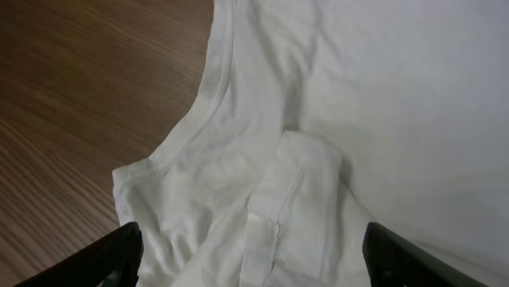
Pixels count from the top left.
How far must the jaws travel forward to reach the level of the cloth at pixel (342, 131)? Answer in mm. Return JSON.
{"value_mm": 106}
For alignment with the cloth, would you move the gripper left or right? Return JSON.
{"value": "right"}
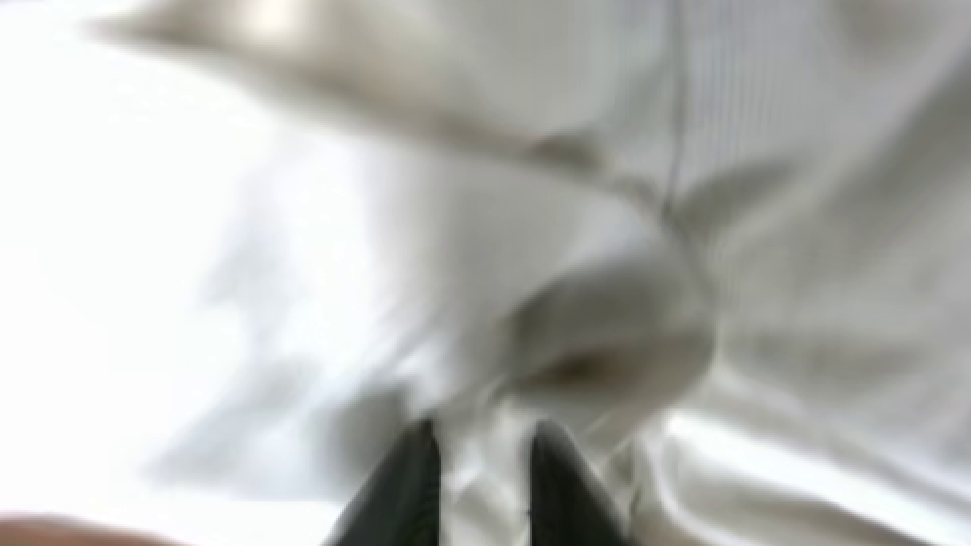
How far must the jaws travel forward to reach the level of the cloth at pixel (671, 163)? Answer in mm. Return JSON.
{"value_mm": 15}
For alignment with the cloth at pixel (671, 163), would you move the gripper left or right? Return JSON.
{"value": "right"}
